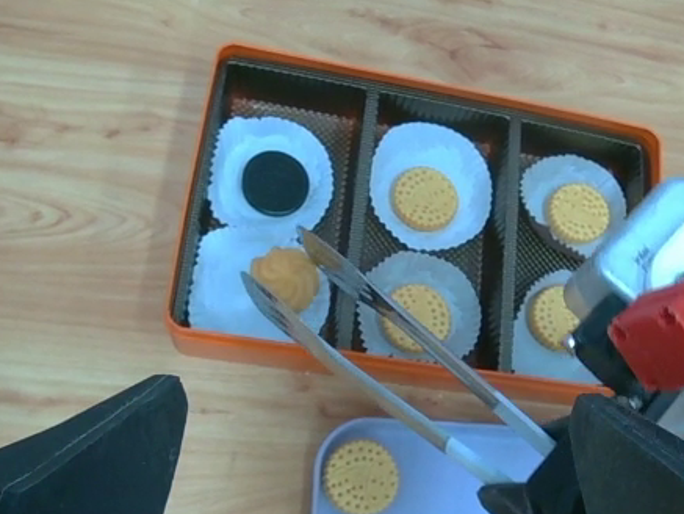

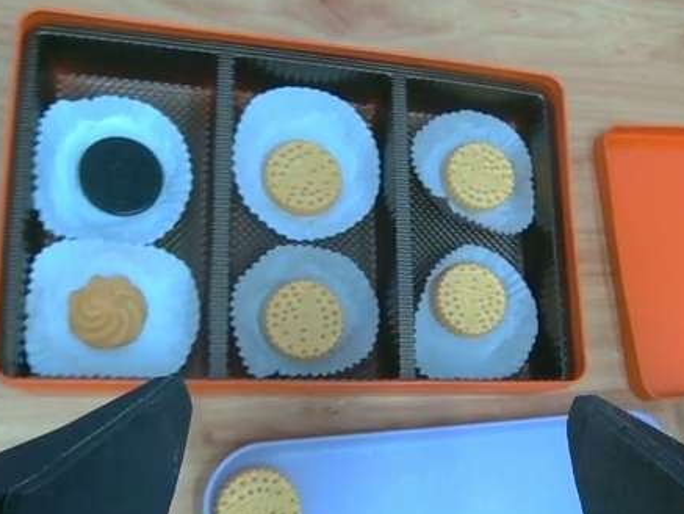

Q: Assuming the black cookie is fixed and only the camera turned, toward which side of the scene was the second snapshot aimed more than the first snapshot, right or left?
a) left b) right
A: b
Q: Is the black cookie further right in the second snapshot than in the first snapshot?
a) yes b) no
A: b
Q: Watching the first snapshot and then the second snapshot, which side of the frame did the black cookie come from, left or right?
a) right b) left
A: a
